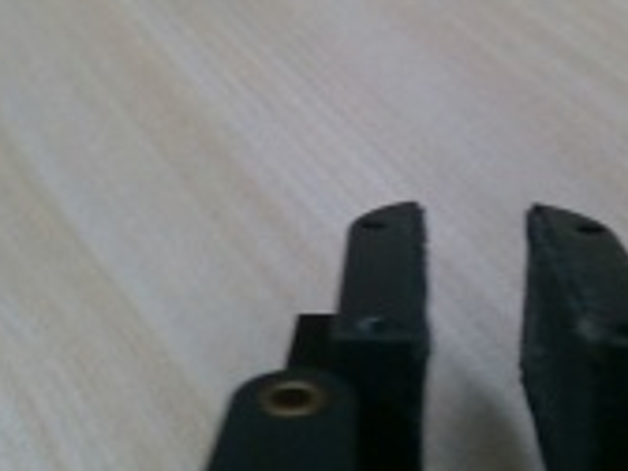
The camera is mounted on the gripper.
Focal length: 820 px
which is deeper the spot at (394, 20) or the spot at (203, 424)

the spot at (394, 20)

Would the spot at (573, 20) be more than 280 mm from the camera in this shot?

nope

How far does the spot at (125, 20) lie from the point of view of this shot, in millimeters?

about 166 mm

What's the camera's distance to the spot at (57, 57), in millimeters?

about 163 mm

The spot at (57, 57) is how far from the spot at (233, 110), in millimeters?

about 38 mm

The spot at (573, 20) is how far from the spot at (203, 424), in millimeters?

about 104 mm

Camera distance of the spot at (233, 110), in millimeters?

about 152 mm

